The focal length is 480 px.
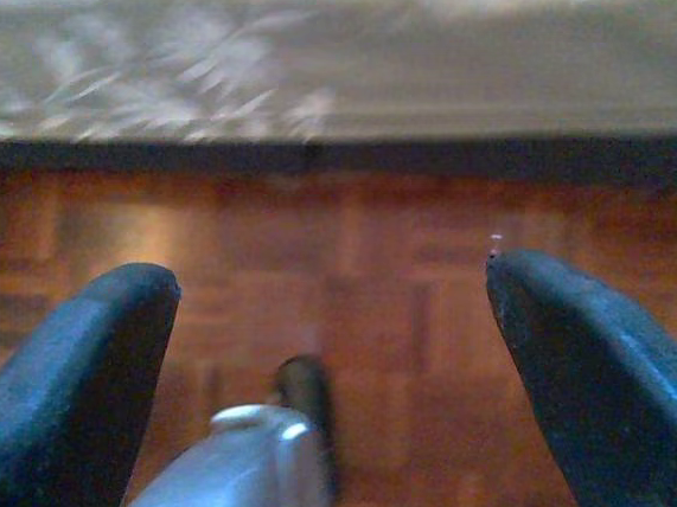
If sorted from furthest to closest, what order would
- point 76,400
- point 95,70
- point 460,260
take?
point 460,260 → point 95,70 → point 76,400

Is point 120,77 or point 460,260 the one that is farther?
point 460,260

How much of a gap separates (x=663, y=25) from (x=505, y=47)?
8.1 centimetres

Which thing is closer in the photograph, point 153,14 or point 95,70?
point 153,14

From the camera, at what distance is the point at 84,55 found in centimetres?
35.2

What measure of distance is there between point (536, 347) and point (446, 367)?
1.983 ft

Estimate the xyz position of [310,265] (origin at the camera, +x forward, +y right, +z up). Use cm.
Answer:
(66.2, -4.0, -1.7)

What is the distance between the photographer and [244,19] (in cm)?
29.4

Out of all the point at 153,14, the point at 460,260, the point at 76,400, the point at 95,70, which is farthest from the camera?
the point at 460,260

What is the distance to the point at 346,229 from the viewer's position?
2.167 feet

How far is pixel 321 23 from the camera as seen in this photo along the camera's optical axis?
0.290 meters

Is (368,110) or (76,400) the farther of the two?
(368,110)

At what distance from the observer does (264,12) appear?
28.7 cm

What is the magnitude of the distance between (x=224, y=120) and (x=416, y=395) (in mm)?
446

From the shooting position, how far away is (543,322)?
3.21 inches

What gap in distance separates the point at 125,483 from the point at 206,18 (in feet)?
0.954

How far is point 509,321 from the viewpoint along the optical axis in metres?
0.092

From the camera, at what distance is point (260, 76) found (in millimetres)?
359

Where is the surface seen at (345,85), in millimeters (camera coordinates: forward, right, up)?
(356, 5, 126)

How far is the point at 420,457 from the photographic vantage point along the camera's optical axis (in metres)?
0.661

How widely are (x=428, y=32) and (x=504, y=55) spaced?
0.167 feet

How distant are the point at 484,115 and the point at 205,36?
0.212 m

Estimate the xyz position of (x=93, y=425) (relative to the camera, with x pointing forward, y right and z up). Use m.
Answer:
(0.066, -0.034, -0.024)
